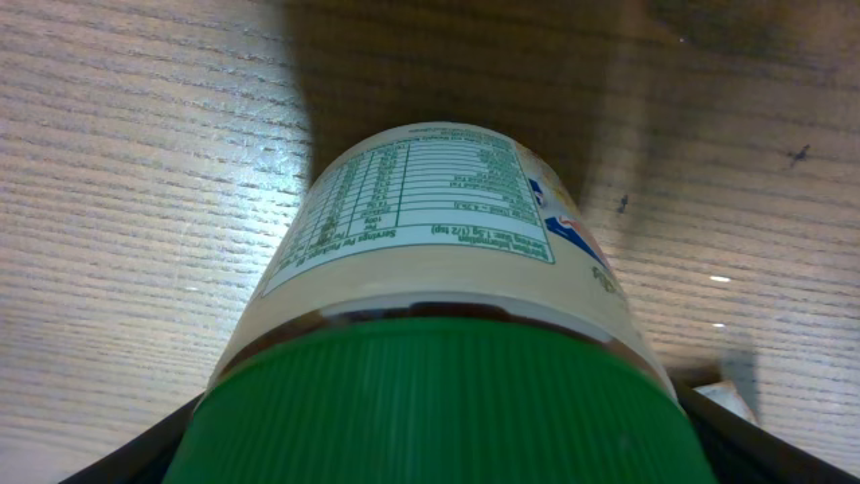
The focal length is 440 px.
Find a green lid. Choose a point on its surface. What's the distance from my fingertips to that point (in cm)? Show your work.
Where the fingertips would meet: pixel (425, 400), depth ≈ 9.5 cm
Green lid: pixel (419, 401), depth ≈ 4.7 cm
Ahead = object depth − fingertip depth = 4.7 − 9.5 = -4.8 cm
Right of the fingertips ≈ 0.0 cm
Down from the fingertips ≈ -1.8 cm
Total distance = √(ahead² + right² + down²) = √((-4.8)² + 0.0² + (-1.8)²) = 5.1 cm
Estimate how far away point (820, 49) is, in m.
0.085
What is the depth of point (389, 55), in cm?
8.9
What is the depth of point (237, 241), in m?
0.115
